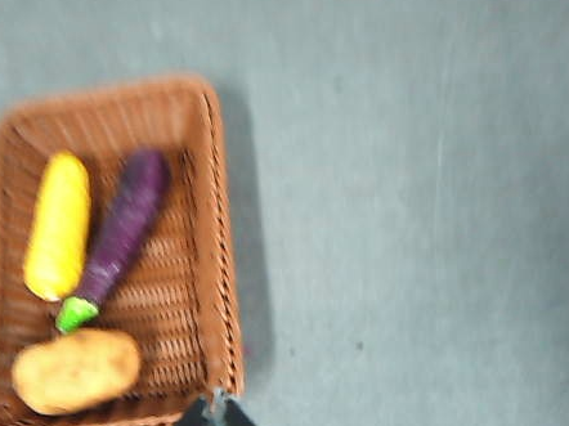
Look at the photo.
### Could a hand that only just wraps around the potato manage to wrap around the basket at (174, 300)?
no

### Which direction, left or right as seen by the camera, moves the eggplant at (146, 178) horizontally farther from the yellow corn cob?
right

### Camera's view: is rightward or leftward the way to push the eggplant so it ends up touching the yellow corn cob?
leftward

### Viewed in portrait after a clockwise quarter-turn, does the basket at (174, 300) lie toward the top or bottom?
top

### Which of the yellow corn cob or the potato leaves more empty space between itself and the top of the image?
the potato

### With scissors working down from the picture's top, which of the yellow corn cob or the potato do they reach first?
the yellow corn cob

